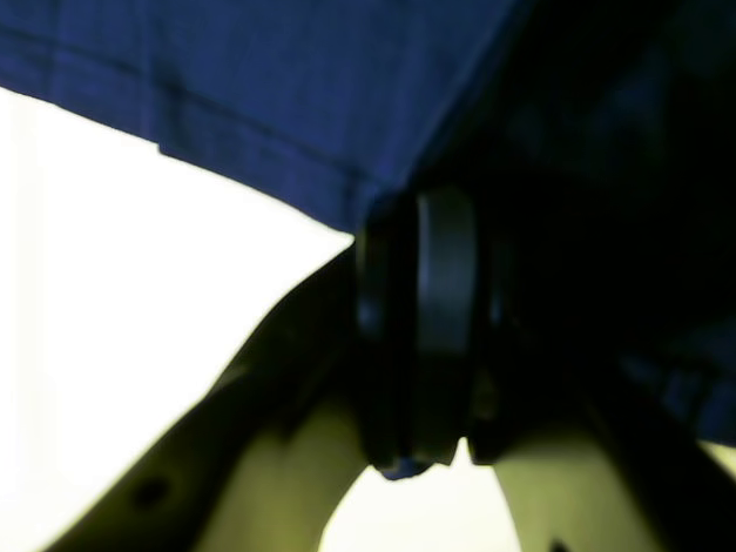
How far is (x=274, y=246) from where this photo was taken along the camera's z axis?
24.1 cm

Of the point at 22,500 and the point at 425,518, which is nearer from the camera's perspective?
the point at 425,518

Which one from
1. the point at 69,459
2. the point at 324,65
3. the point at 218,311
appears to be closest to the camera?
the point at 324,65

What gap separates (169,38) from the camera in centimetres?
21.9

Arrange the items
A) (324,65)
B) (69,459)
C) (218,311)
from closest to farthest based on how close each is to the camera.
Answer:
1. (324,65)
2. (218,311)
3. (69,459)

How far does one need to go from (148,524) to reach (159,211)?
21.7 cm

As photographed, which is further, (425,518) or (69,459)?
(69,459)

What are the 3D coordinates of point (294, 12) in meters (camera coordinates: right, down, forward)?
(-0.021, -0.079, 0.196)

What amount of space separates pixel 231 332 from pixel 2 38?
5.54 inches

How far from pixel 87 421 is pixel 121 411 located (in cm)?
3.3

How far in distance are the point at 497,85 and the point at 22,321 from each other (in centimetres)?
28.3

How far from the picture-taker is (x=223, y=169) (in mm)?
232

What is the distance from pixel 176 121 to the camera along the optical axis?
0.23 metres

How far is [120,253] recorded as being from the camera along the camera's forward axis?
28.5 centimetres

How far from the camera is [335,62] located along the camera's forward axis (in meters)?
0.20

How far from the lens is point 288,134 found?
21.2cm

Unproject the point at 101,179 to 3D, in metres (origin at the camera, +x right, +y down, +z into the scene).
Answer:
(-0.107, -0.039, 0.271)

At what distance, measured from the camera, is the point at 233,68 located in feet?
0.69

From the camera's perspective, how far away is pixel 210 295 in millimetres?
269

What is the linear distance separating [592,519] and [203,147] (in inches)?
7.69

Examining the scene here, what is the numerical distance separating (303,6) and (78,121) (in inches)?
4.68

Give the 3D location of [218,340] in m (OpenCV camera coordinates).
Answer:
(-0.062, 0.027, 0.277)
